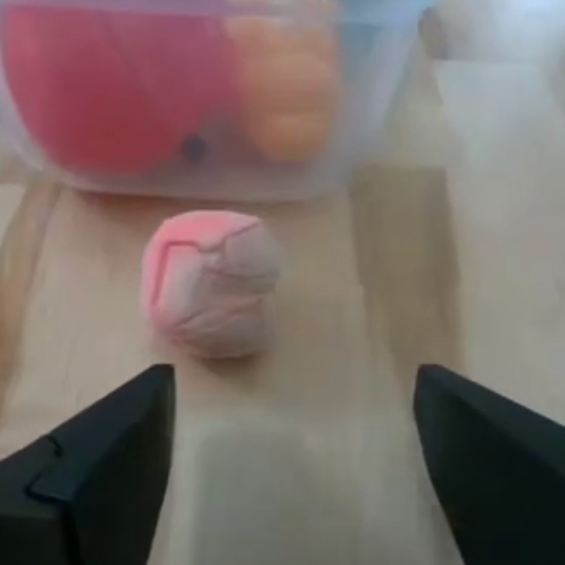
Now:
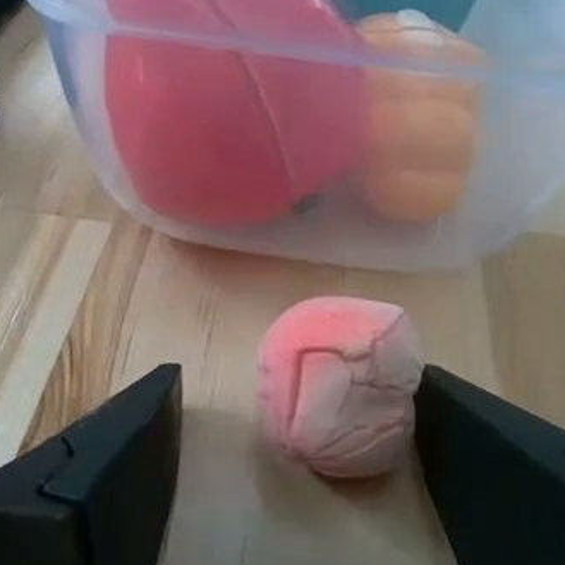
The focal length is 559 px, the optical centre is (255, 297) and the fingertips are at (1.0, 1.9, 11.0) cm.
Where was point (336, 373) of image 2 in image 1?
[192, 261]
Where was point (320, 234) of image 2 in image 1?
[211, 177]
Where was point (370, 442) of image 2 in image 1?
[222, 321]
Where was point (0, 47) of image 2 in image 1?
out of view
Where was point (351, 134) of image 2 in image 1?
[216, 80]
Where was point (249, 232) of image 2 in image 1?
[144, 178]
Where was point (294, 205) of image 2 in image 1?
[179, 149]
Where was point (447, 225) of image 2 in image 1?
[318, 160]
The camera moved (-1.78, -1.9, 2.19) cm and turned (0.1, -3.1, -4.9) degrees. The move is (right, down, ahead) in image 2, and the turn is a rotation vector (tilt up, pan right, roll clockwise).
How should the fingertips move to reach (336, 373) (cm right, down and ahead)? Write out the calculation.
Same point in image 1: (192, 261)
Lens distortion: small
Corrected for the turn = (192, 261) rotated by (-0.1, 3.1, 4.9) degrees = (226, 258)
Parallax in y = 258 - 373 = -115 px
Pixels from centre = 258 - 297 = -39 px
Depth = (focal length * move down - pixels from centre * move ahead) / parallax = (559 * (-1.9) - (-39) * 2.19) / (-115) = (-1062.1 - (-85.41)) / (-115) = -976.69 / (-115) = 8.5 cm
Right of the camera = (x - centre x) * depth / focal length = (336 - 255) * 8.5 / 559 = 1.2 cm
Down from the camera = (y - centre y) * depth / focal length = (373 - 297) * 8.5 / 559 = 1.2 cm
From the fingertips = (right, down, depth) - fingertips = (1.2, 1.2, 8.5) - (1.0, 1.9, 11.0) = (0.2, -0.7, -2.5) cm
If I closed now, would that point be between the fingertips? maybe
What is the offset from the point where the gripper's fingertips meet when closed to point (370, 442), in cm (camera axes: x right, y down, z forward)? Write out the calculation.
Same point in image 1: (222, 321)
Lens distortion: small
Corrected for the turn = (222, 321) rotated by (-0.1, 3.1, 4.9) degrees = (250, 320)
Parallax in y = 320 - 442 = -122 px
Pixels from centre = 320 - 297 = 23 px
Depth = (focal length * move down - pixels from centre * move ahead) / parallax = (559 * (-1.9) - 23 * 2.19) / (-122) = (-1062.1 - 50.37) / (-122) = -1112.47 / (-122) = 9.1 cm
Right of the camera = (x - centre x) * depth / focal length = (370 - 255) * 9.1 / 559 = 1.9 cm
Down from the camera = (y - centre y) * depth / focal length = (442 - 297) * 9.1 / 559 = 2.4 cm
From the fingertips = (right, down, depth) - fingertips = (1.9, 2.4, 9.1) - (1.0, 1.9, 11.0) = (0.9, 0.5, -1.9) cm
If I closed now, would that point be between the fingertips? yes
